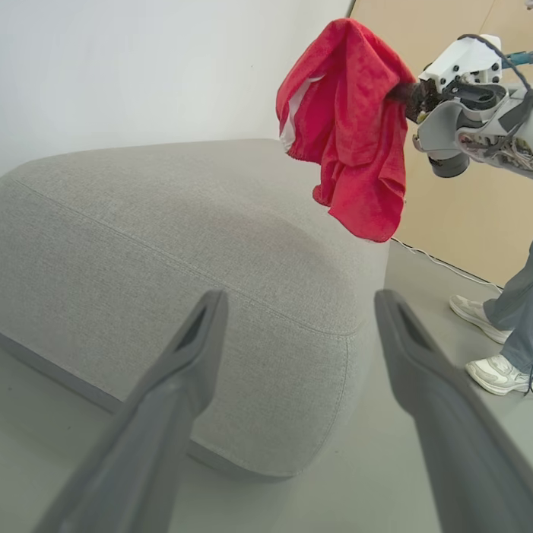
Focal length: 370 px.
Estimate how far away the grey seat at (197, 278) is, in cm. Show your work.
Real size ≈ 51.5 cm
Endpoints: (7, 174), (365, 370)
Size in pixels = sqrt((365 - 7)^2 + (370 - 174)^2) = 408 px
Depth = focal length * real size / size in pixels = 370 * 51.5 / 408 = 46.7 cm
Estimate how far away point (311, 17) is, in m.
1.231
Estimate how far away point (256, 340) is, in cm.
41.2
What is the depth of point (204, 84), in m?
0.860
